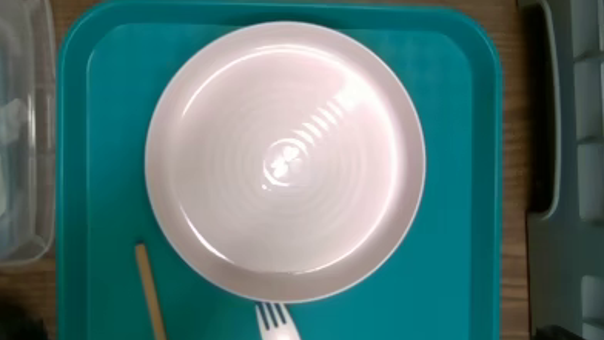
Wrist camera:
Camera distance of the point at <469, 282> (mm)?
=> 372 millimetres.
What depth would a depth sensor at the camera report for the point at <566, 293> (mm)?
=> 343 millimetres.
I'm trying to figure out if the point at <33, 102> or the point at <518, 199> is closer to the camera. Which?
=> The point at <33, 102>.
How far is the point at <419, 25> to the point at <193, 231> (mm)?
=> 215 millimetres.
